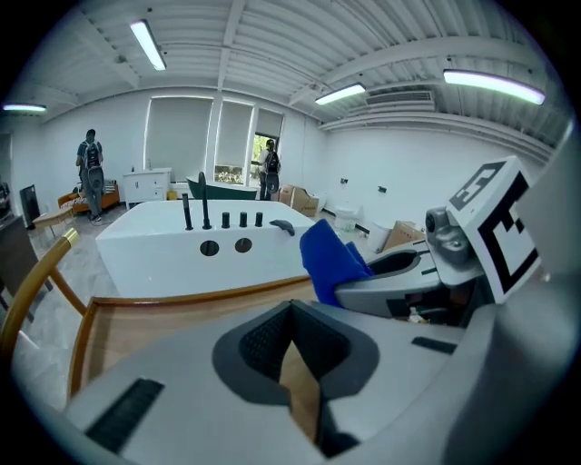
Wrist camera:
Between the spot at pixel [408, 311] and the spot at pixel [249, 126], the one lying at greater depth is the spot at pixel [249, 126].
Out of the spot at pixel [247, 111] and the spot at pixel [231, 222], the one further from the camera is the spot at pixel [247, 111].
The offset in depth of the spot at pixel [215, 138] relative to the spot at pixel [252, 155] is -65 cm.
